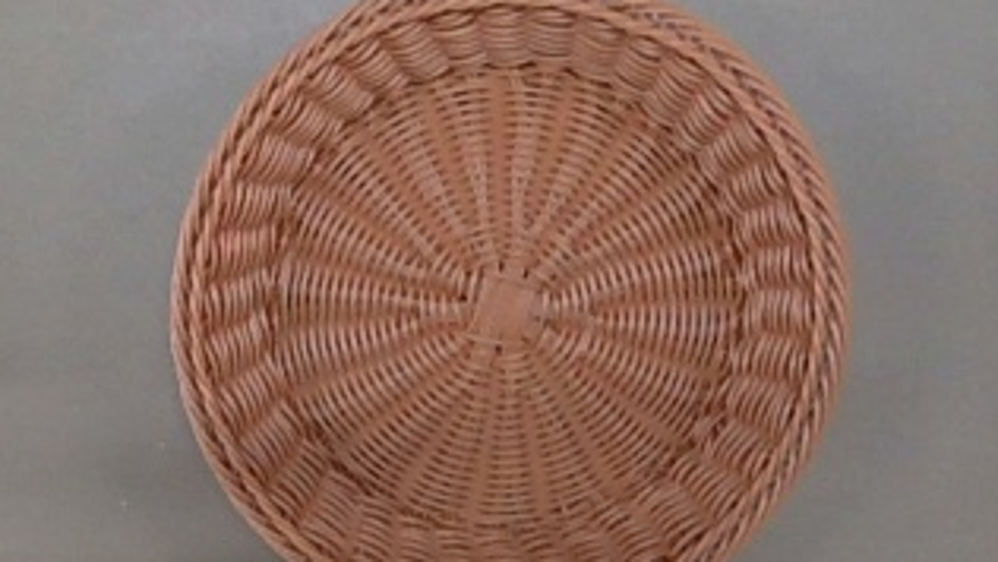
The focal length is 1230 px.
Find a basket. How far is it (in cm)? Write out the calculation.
Position in the image: (513, 266)
Opposite edges: (175, 303), (844, 303)
Span in pixels = 844 - 175 = 669 px
Real span ≈ 28.7 cm
Depth = focal length × real span / span in pixels = 1230 × 28.7 / 669 = 52.8 cm
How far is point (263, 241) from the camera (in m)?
0.557
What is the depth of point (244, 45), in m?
0.565
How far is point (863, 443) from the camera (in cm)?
59.4
